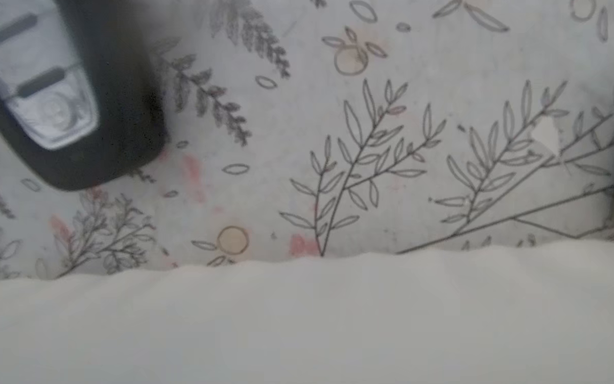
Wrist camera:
Operator: Which one is closer up, the spot at [192, 237] or the spot at [394, 22]?
Robot: spot at [394, 22]
Operator: Please compare the spot at [189, 62] and the spot at [554, 17] and say which is nearer to the camera.
Robot: spot at [554, 17]
Operator: Compute the norm of the vector from the spot at [554, 17] to the spot at [394, 22]. Give it in millimeters. A rough figure will do.
Robot: 38
Operator: Report the depth value at the spot at [123, 250]. Give it in millimeters. A rough figure will do.
Robot: 110
Operator: For this image, is the spot at [107, 58] less than 110 millimeters away from the camera?
Robot: yep
Operator: what's the real distance the spot at [123, 250] to the spot at [192, 237]
Give it in millimeters. A rough figure will do.
Robot: 21
